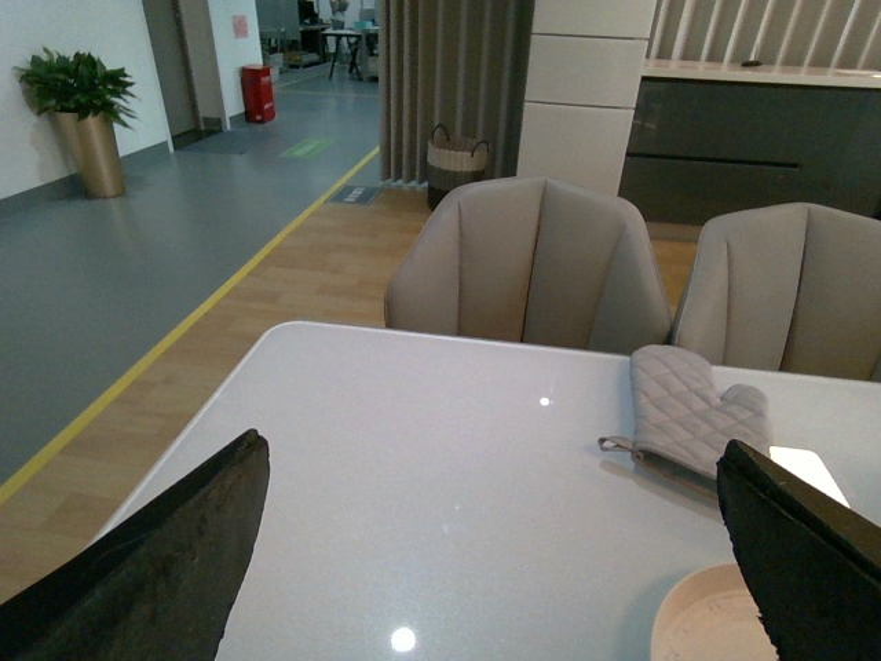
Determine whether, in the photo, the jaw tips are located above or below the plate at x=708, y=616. above
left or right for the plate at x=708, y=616 right
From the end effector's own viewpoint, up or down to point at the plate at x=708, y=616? down
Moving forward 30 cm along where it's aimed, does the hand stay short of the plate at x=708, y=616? no
